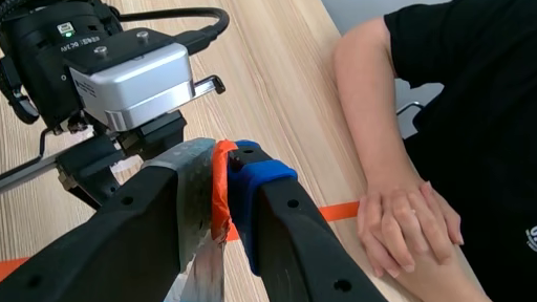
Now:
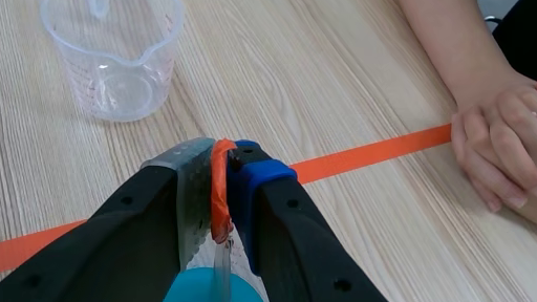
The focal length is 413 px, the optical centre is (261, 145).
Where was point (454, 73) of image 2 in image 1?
[369, 161]
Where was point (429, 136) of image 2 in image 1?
[341, 210]
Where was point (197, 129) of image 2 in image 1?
hidden
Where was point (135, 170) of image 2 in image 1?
hidden
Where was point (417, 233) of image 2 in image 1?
hidden
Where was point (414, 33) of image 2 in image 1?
[346, 119]
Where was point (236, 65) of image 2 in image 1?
[200, 131]
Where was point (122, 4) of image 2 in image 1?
hidden
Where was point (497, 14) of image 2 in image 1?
[421, 101]
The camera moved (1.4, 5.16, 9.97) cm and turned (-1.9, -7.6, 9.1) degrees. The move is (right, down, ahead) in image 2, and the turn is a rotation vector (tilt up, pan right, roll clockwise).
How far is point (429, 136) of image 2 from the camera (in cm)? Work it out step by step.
Same point in image 1: (341, 210)
Lens distortion: small
With the camera's turn undone = (341, 210) rotated by (1.9, 7.6, -9.1) degrees = (408, 180)
Disparity in y = 180 - 136 = 44 px
Pixels from centre = 180 - 145 = 35 px
Depth = (focal length × move down - pixels from centre × move ahead) / disparity = (413 × 5.16 - 35 × 9.97) / 44 = (2131.08 - 348.95) / 44 = 1782.13 / 44 = 40.5 cm
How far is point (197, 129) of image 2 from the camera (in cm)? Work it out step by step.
Same point in image 1: hidden, so can't triangulate
Depth by eye ≈ 34.5 cm
